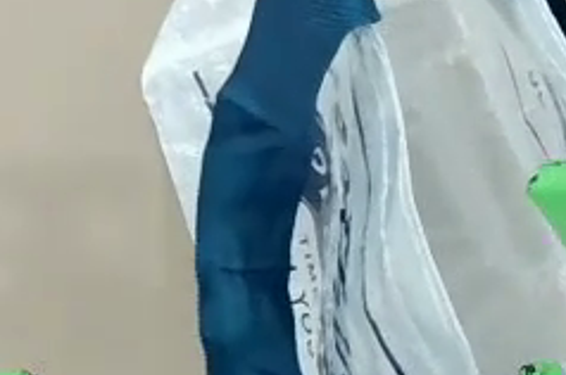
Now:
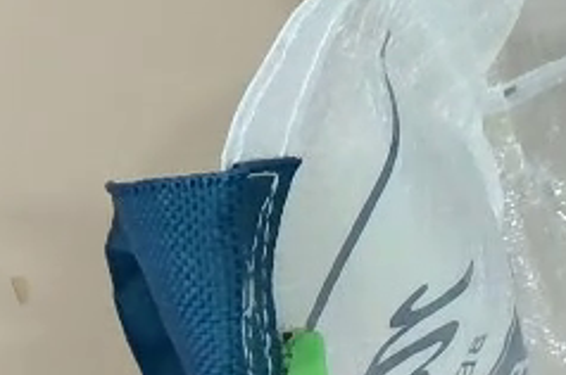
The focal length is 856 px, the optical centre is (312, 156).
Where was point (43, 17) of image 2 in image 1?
out of view
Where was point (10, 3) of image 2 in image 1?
out of view
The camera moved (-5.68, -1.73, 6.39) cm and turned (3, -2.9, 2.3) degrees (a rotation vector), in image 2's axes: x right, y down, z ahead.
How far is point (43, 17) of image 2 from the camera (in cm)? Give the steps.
Match in image 1: out of view, so can't triangulate
Depth ≈ 38.7 cm
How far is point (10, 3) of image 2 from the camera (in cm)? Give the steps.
Match in image 1: out of view, so can't triangulate
Depth ≈ 38.8 cm
